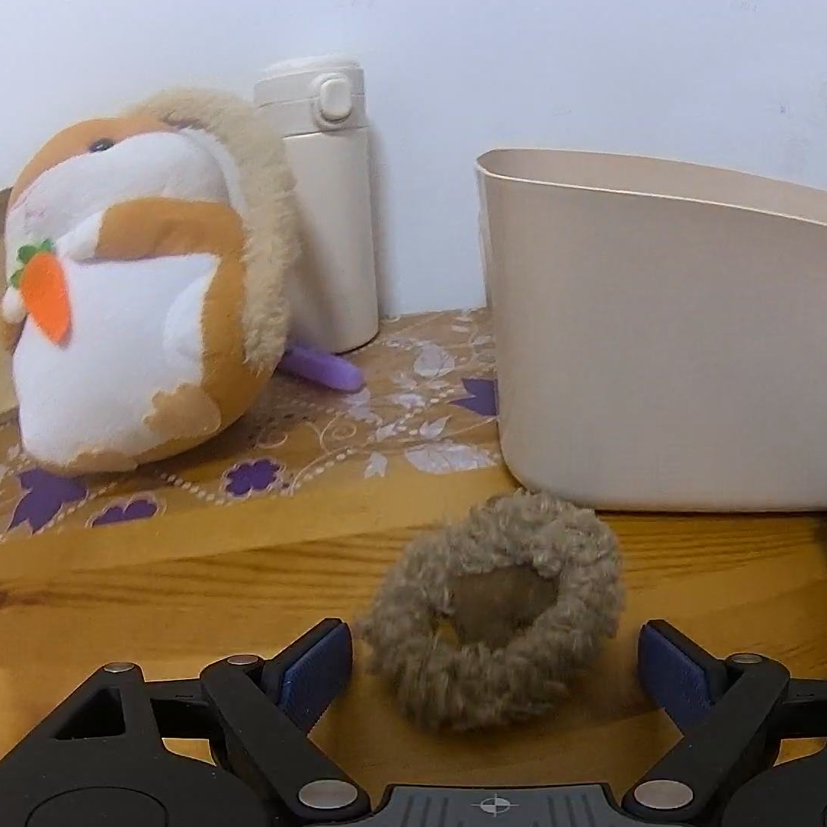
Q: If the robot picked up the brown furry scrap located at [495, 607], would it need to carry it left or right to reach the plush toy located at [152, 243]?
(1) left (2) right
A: 1
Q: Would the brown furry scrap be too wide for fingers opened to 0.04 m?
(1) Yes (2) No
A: 1
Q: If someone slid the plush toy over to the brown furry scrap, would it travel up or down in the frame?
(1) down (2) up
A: 1
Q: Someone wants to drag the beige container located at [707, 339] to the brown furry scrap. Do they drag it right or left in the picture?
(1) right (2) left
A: 2
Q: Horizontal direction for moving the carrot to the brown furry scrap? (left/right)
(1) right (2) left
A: 1
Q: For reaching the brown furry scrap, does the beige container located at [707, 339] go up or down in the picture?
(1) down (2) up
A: 1
